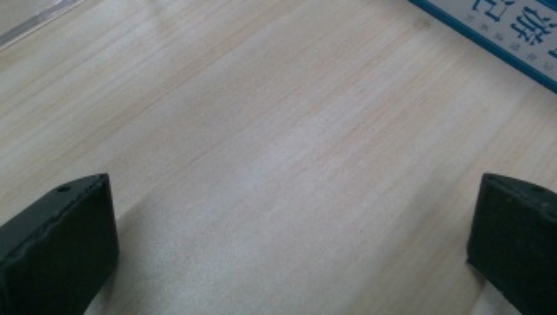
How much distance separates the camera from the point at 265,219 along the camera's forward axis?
0.330 ft

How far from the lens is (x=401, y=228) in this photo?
0.102 m

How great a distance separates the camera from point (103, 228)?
76 mm

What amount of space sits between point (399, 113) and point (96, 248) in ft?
0.313

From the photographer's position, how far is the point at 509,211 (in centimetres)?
7.6

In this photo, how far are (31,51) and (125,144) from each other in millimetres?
55

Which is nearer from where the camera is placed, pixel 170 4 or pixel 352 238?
pixel 352 238

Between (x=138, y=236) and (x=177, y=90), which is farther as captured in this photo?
(x=177, y=90)

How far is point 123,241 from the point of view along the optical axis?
9.5 centimetres

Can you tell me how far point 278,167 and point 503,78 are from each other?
0.085m

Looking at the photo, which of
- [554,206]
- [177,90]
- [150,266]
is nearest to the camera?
[554,206]

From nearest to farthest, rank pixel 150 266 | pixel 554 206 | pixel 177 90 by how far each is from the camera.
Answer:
1. pixel 554 206
2. pixel 150 266
3. pixel 177 90

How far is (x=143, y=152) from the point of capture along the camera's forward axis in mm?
108

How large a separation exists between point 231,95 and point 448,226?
7.6cm

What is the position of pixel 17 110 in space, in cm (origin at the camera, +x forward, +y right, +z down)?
(11.3, -8.4, -1.5)

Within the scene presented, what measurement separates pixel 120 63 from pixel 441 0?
11.6cm

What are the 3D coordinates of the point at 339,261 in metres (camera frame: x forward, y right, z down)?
(0.096, 0.016, 0.027)

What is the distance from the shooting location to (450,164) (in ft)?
0.368

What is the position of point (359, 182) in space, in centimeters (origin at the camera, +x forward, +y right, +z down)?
(10.8, 2.3, 0.7)

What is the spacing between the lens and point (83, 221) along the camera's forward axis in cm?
6.9

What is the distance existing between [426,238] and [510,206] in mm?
29

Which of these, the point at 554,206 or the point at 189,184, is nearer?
the point at 554,206

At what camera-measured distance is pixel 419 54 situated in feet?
0.435
